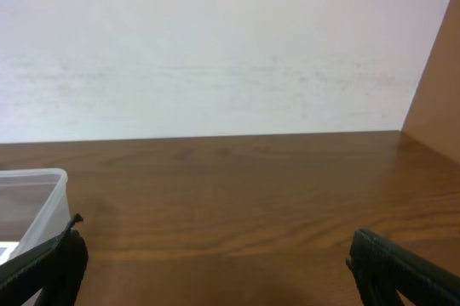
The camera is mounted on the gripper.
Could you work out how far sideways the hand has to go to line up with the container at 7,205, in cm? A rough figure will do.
24 cm to the left.
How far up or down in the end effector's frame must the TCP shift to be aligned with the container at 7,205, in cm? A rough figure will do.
12 cm down.
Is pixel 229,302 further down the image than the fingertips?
Yes.
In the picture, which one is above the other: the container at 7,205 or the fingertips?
The container at 7,205.
